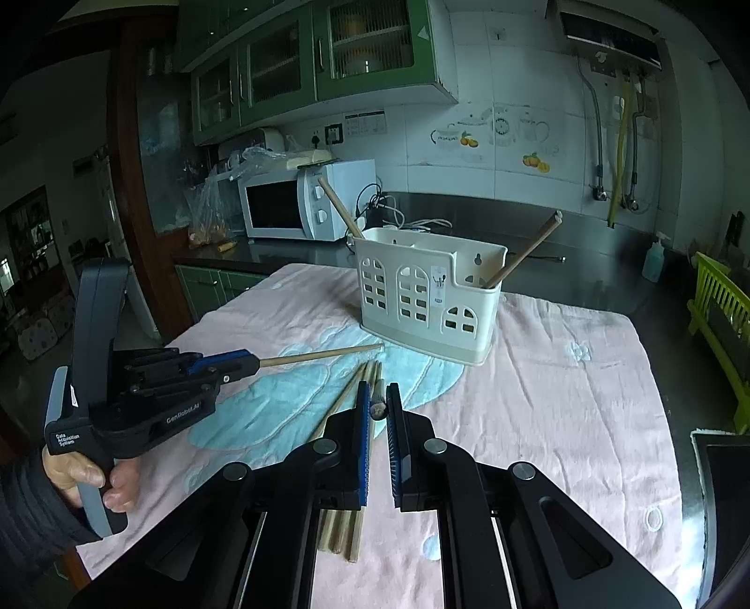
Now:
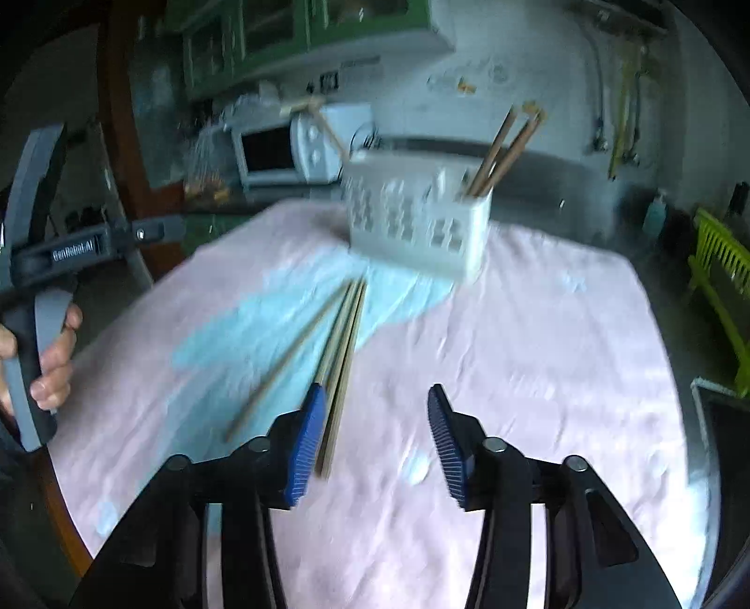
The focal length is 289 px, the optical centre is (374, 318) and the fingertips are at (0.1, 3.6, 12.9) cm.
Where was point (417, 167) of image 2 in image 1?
[431, 254]
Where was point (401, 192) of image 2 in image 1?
[415, 277]
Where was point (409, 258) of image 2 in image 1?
[422, 339]
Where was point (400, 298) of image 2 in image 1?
[414, 383]
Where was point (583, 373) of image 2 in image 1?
[588, 446]
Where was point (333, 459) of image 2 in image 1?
[359, 546]
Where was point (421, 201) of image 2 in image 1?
[435, 287]
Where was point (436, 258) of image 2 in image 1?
[449, 341]
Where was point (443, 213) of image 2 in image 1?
[457, 300]
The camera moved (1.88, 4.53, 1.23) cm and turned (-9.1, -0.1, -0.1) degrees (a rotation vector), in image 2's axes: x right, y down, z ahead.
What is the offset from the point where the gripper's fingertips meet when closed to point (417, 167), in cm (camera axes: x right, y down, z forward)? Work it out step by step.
In image 1: (431, 254)
Lens distortion: too large to triangulate
Depth by eye ≈ 28.0 cm
Right of the camera ≈ 4.7 cm
Down from the camera ≈ -16.4 cm
From the fingertips = (right, down, depth) − fingertips = (4.7, -16.4, 28.0) − (0.1, 3.6, 12.9) = (4.6, -20.0, 15.1) cm
Between the fingers? no
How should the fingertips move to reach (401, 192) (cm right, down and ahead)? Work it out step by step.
In image 1: (415, 277)
Lens distortion: too large to triangulate
Depth by eye ≈ 31.2 cm
Right of the camera ≈ 3.2 cm
Down from the camera ≈ -14.7 cm
From the fingertips = (right, down, depth) − fingertips = (3.2, -14.7, 31.2) − (0.1, 3.6, 12.9) = (3.1, -18.3, 18.3) cm
Between the fingers? no
